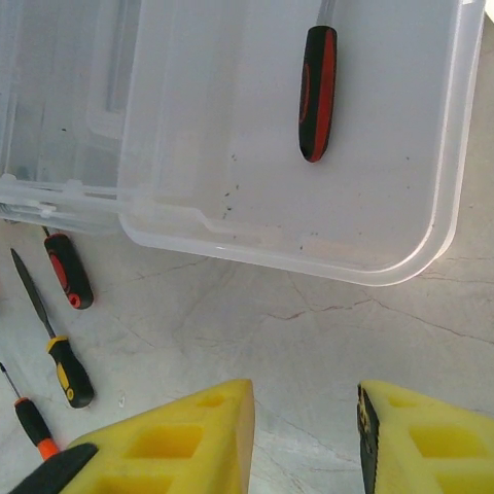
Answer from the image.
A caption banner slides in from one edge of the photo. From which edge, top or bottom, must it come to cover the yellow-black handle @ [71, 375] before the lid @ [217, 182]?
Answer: bottom
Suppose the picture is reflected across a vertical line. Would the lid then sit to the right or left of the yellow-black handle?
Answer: left
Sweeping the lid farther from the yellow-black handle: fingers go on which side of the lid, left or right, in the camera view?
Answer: left
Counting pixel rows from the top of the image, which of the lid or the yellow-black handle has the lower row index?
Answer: the lid
